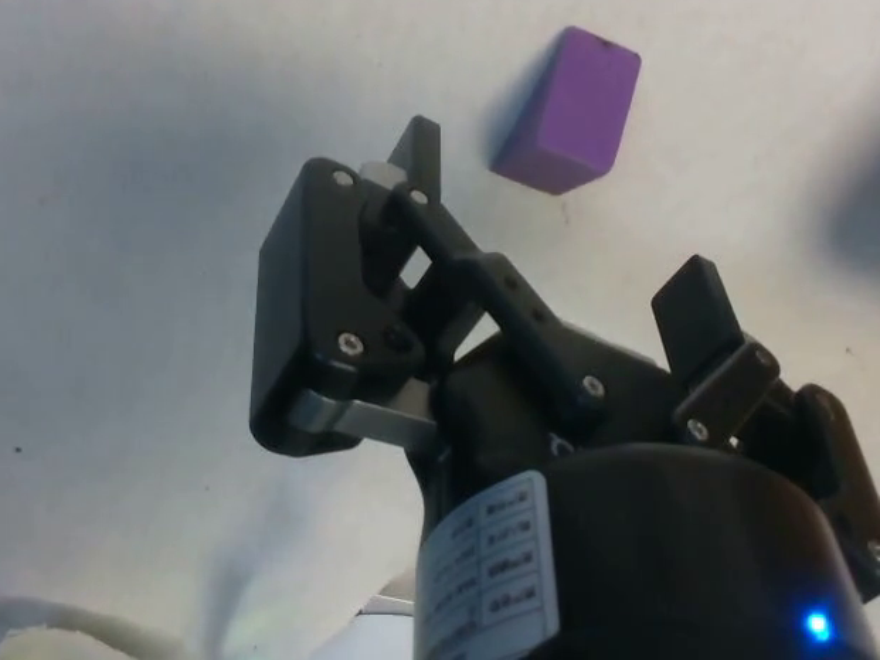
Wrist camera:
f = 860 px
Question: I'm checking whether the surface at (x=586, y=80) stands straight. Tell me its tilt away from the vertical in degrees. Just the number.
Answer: 44

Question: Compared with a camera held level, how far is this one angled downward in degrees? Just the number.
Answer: 51

